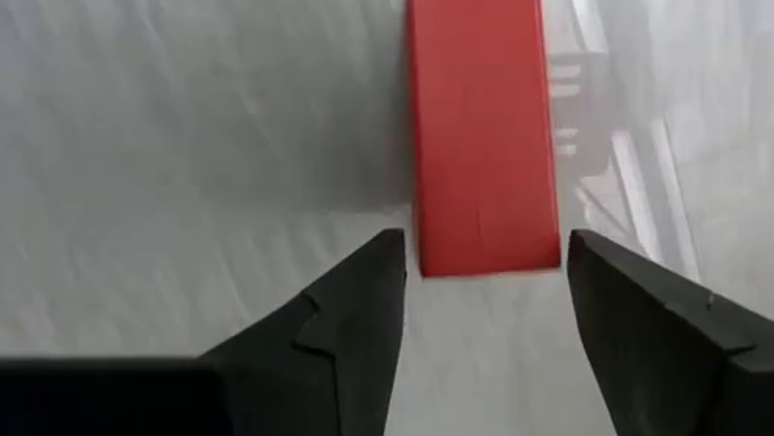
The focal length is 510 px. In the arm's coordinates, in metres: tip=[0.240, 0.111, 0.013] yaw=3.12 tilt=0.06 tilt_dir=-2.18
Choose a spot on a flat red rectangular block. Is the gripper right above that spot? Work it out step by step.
Flat red rectangular block: pixel (479, 128)
Where the gripper would land: (480, 253)
Error right in the image ~ -0.002 m
Error up in the image ~ 0.028 m
Image right, in the arm's axes = (cos(yaw), sin(yaw)) = (cos(3.12), sin(3.12)) = (-1.000, 0.022)
Image up, in the arm's axes = (-sin(yaw), cos(yaw)) = (-0.022, -1.000)
Move = error right * image right + error up * image up = -0.002 * (-1.000, 0.022) + 0.028 * (-0.022, -1.000) = (0.001, -0.028) m
Goal = tip + move = (0.240, 0.111) + (0.001, -0.028) = (0.241, 0.083) m
Distance to move = sqrt(0.001**2 + (-0.028)**2) = 0.028 m
Lined up (within 0.02 m)? 0.028 >= 0.02, so no
